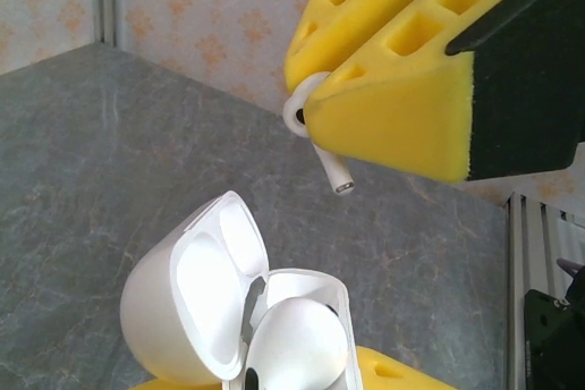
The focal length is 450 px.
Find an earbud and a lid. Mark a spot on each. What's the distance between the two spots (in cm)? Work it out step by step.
Earbud: at (297, 356), depth: about 6.4 cm
Lid: at (193, 296), depth: about 6.3 cm
Difference in the image plane: about 1.7 cm
Depth difference = 6.4 - 6.3 = 0.1 cm
Total distance = sqrt(difference in the image plane^2 + depth difference^2) = sqrt(1.7^2 + 0.1^2) = 1.7 cm
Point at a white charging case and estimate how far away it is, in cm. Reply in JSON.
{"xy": [186, 330], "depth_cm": 5.5}
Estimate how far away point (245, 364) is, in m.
0.07
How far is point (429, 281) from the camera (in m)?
0.48
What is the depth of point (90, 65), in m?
0.68
